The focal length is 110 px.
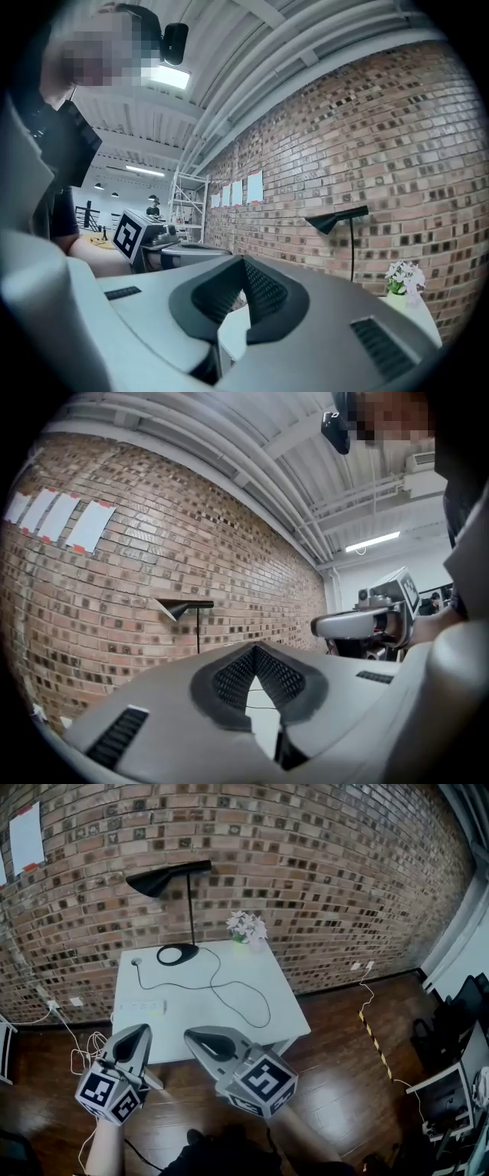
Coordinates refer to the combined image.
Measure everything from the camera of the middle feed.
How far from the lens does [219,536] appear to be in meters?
0.88

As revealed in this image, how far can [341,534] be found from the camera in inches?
85.93

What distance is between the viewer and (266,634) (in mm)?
1060

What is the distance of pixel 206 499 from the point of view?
83.6 cm

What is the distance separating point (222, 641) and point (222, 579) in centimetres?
44.8

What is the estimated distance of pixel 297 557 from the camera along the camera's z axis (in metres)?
2.06

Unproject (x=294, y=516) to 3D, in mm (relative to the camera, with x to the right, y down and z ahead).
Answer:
(642, -1085, 1638)

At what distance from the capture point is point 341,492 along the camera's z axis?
126.8cm

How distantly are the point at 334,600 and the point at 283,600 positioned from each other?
2620 millimetres

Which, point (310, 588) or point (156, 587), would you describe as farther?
point (310, 588)

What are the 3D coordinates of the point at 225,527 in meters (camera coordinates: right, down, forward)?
(-0.245, -0.498, 0.945)

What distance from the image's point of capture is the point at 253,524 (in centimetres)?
125.0

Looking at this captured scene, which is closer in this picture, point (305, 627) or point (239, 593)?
point (239, 593)

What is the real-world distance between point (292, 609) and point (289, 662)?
5.147ft

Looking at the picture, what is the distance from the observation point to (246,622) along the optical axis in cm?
91.6

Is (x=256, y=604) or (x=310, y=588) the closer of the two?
(x=256, y=604)

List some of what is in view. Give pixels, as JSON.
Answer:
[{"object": "long fluorescent ceiling tube", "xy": [372, 541]}]

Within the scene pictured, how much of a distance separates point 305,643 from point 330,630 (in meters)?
1.93
